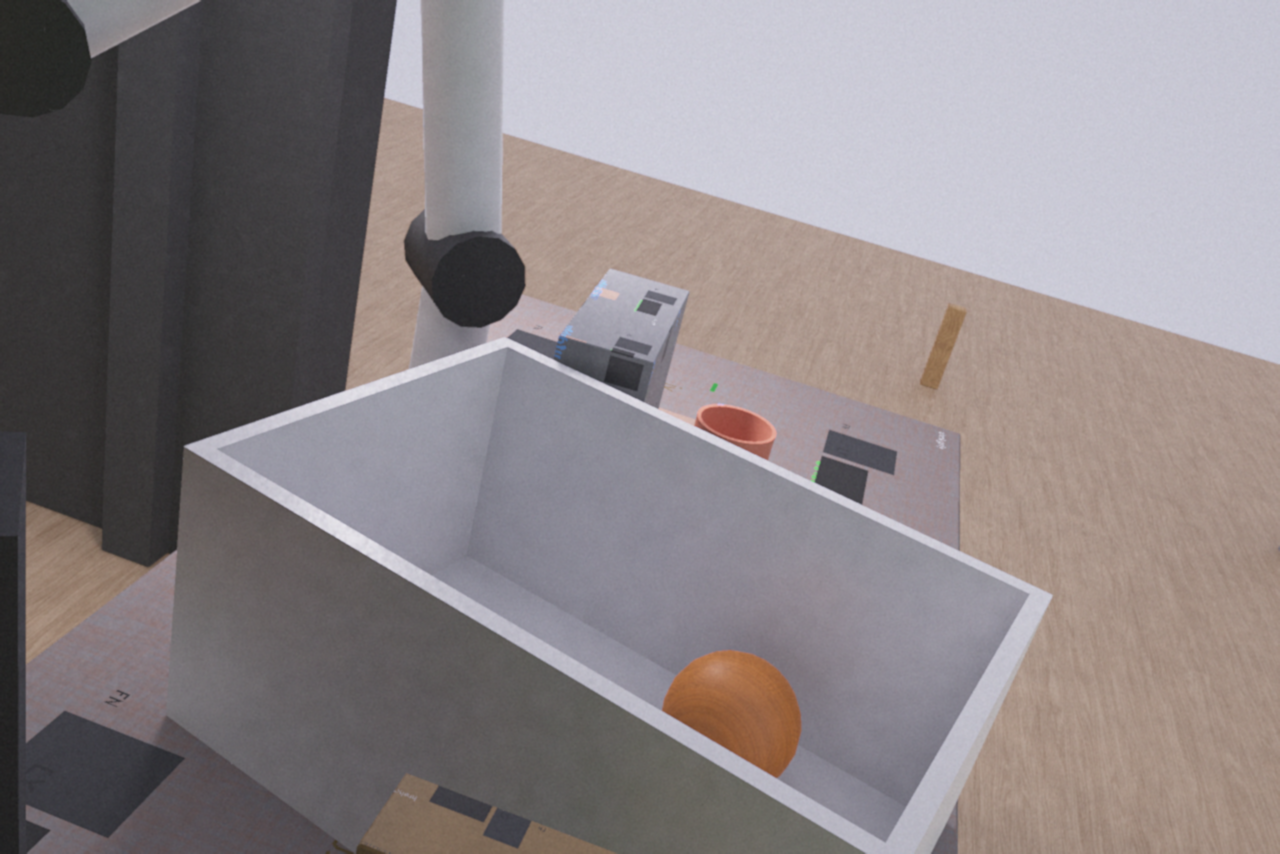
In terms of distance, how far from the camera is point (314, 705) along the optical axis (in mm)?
563

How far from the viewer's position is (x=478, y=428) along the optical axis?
2.534 feet

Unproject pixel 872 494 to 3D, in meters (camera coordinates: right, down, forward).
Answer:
(0.219, 0.064, 1.084)

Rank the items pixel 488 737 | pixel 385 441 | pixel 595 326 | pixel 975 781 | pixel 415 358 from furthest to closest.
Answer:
pixel 975 781 > pixel 415 358 > pixel 595 326 > pixel 385 441 > pixel 488 737

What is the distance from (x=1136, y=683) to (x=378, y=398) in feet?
6.707

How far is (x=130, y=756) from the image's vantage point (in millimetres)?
601

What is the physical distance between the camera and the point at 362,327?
9.663 ft

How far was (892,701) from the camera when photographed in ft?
2.250

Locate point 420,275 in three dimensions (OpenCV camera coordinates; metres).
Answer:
(-0.174, -0.120, 0.913)

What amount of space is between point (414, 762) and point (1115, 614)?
2297mm

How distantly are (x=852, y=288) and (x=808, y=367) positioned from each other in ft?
3.153

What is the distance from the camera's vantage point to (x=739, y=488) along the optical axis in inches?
27.55

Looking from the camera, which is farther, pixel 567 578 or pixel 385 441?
pixel 567 578

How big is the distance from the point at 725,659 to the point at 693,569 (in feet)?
0.287

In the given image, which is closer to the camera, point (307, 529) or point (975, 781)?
point (307, 529)

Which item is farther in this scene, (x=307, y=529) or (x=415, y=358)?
(x=415, y=358)

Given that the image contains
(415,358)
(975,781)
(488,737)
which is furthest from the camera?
(975,781)

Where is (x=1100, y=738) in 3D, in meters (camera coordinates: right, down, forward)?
(0.834, 0.564, 2.084)

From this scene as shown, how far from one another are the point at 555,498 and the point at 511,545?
5.8 centimetres

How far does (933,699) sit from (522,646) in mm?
298

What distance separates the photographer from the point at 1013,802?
1.868 metres

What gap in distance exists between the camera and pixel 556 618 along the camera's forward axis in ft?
2.589

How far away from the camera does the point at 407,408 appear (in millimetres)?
691
